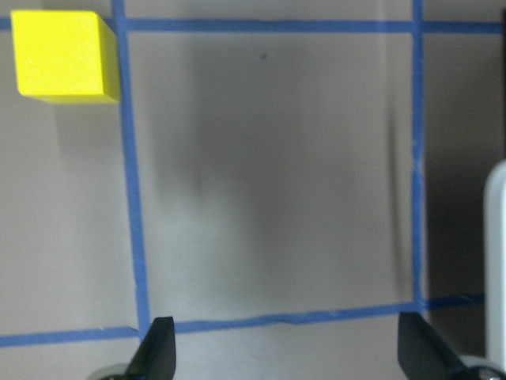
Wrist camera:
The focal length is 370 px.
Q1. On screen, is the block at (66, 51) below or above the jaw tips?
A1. Above.

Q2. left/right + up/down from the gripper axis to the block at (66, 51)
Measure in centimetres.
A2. Left 13.1 centimetres; up 13.7 centimetres.

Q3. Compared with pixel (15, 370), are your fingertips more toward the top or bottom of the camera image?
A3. Top.

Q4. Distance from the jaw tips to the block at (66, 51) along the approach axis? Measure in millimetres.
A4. Around 83 millimetres.

